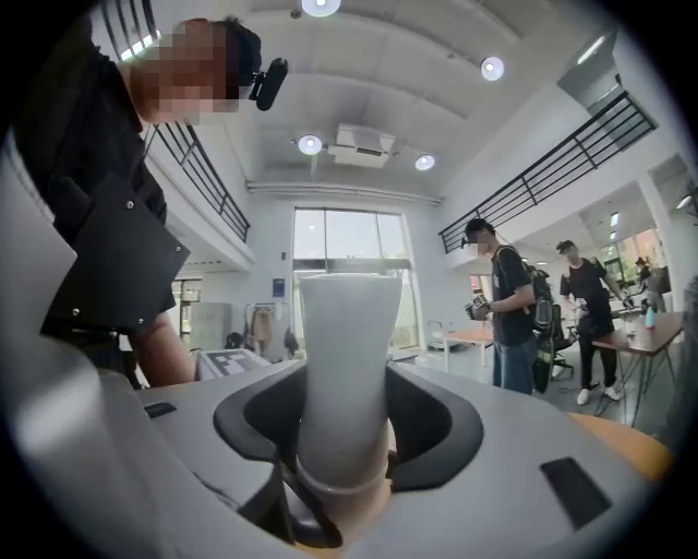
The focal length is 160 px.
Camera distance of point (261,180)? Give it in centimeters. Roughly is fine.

roughly 549 cm

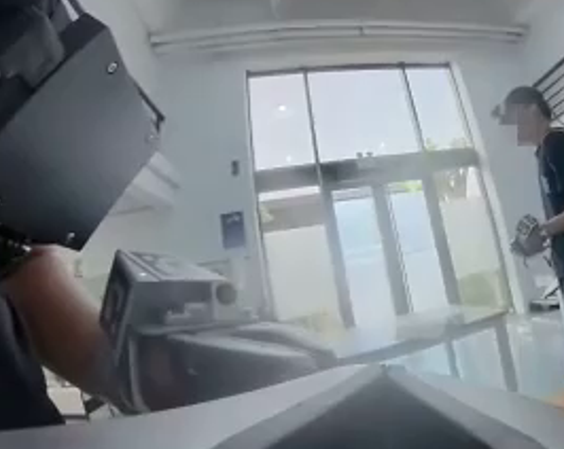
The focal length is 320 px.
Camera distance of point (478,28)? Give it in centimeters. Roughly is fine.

roughly 544 cm

